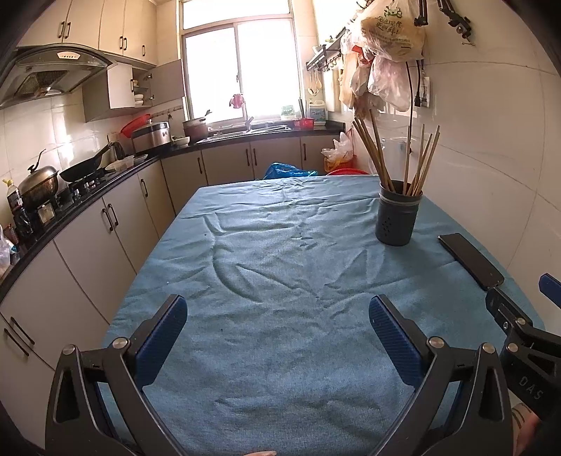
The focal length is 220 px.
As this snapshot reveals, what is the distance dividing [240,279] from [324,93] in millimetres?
1881

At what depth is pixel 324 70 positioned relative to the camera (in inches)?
56.69

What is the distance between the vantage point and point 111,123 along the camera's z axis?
1.289m

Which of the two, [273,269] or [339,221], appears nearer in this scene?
[273,269]

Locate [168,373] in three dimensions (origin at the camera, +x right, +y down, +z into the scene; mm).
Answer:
(-122, 155, 179)

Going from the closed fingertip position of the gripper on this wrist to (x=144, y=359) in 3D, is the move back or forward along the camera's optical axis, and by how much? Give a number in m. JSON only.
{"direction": "back", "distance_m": 0.069}

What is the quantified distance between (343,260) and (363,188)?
346mm

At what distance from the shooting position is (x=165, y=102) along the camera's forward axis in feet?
5.266

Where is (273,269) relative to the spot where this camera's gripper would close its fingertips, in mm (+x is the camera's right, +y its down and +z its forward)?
(-8, 20, 196)

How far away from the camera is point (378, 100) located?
83.2 centimetres

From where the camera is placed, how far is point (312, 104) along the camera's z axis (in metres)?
1.661

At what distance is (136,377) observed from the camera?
0.175 ft

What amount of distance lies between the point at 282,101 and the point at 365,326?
6.832ft

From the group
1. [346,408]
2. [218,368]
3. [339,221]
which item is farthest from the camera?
[339,221]

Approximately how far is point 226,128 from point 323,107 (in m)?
0.926

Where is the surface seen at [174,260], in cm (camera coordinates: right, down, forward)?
(-18.8, 4.9, 35.8)

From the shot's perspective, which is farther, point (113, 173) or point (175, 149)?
point (175, 149)

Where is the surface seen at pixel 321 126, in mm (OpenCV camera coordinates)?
(375, -934, 1685)

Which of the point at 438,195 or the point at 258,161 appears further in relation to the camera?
the point at 258,161

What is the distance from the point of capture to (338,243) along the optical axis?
37.3 cm

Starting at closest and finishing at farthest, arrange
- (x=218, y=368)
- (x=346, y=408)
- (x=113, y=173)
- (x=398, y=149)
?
(x=346, y=408), (x=218, y=368), (x=398, y=149), (x=113, y=173)

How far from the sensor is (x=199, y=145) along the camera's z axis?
142.3cm

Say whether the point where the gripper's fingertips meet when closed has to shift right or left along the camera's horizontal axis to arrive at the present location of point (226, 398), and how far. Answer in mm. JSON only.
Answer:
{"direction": "left", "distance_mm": 50}

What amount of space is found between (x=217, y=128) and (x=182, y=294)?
1998mm

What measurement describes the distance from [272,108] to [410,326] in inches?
84.26

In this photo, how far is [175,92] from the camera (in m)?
1.578

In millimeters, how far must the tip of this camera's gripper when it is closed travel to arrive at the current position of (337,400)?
135
